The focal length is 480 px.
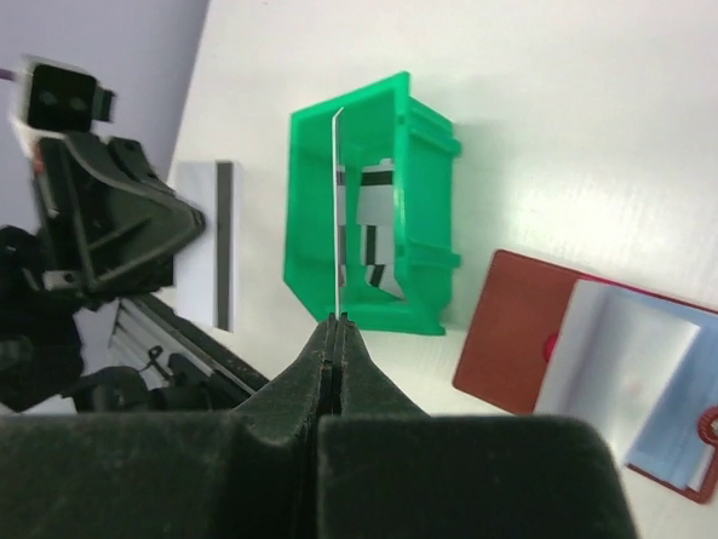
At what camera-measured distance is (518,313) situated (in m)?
0.32

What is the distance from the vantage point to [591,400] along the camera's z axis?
27.9cm

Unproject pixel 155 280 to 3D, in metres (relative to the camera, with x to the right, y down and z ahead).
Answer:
(-0.123, 0.007, 0.286)

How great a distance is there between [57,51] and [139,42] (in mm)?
109

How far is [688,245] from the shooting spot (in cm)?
27.4

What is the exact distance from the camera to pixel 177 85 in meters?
0.73

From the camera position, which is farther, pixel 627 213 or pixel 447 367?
pixel 447 367

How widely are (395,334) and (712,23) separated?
296 millimetres

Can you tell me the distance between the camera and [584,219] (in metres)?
0.31

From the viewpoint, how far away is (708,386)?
0.26 m

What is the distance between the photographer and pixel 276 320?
506 millimetres

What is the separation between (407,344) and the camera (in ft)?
1.30

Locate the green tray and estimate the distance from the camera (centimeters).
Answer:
[308,219], 39.5 centimeters

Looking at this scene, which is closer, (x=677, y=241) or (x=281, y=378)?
(x=281, y=378)

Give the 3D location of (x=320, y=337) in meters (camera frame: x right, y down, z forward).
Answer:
(-0.010, 0.018, 0.129)

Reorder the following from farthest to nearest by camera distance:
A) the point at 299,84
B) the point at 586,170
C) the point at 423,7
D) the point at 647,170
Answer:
1. the point at 299,84
2. the point at 423,7
3. the point at 586,170
4. the point at 647,170

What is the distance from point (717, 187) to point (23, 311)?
452 mm

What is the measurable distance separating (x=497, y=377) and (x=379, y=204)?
178mm

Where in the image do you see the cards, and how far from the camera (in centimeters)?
(373,223), 42.2 centimeters
